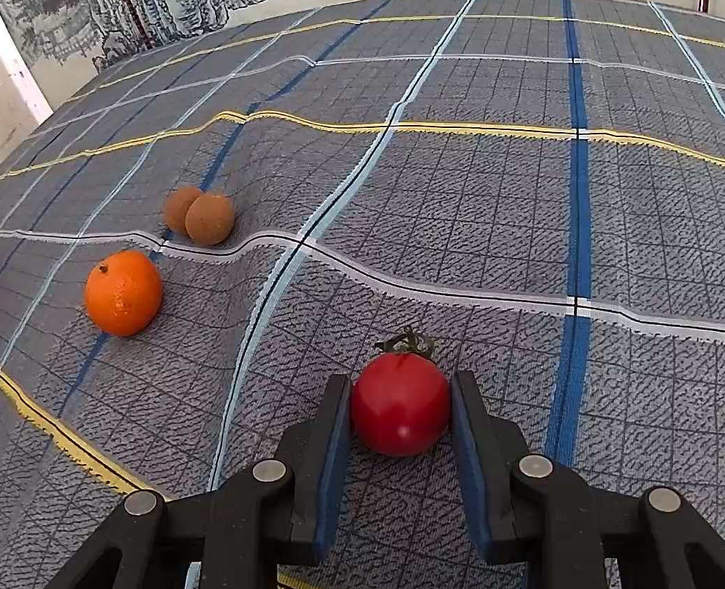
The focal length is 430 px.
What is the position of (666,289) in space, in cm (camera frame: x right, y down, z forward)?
(10.9, -0.1, 12.8)

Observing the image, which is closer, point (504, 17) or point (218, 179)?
point (218, 179)

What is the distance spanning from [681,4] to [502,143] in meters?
0.503

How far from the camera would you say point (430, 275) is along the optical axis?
0.521 ft

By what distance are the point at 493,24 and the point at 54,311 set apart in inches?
15.74

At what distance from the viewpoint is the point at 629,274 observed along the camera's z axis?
13.6 cm

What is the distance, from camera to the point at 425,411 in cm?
10.7

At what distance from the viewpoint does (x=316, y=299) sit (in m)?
0.145

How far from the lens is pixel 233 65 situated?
0.393 metres

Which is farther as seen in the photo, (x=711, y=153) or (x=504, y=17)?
(x=504, y=17)

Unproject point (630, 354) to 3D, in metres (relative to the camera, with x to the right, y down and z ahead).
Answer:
(0.085, 0.020, 0.118)

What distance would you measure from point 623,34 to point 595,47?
2.10 inches

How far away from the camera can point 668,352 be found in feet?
0.373

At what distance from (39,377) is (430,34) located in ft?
1.249

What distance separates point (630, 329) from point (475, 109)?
0.158 meters

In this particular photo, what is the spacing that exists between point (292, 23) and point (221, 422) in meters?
0.490

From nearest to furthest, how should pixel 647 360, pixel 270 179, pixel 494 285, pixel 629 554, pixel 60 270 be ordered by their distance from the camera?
pixel 629 554 < pixel 647 360 < pixel 494 285 < pixel 270 179 < pixel 60 270

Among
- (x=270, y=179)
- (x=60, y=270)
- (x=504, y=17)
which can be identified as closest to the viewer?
(x=270, y=179)

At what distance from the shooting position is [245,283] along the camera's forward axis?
6.59 inches

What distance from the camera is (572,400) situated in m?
0.115

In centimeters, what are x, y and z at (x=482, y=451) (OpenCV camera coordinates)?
(2.5, 3.3, 8.4)

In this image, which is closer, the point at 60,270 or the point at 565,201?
the point at 565,201

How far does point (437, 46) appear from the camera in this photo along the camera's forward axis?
300 millimetres
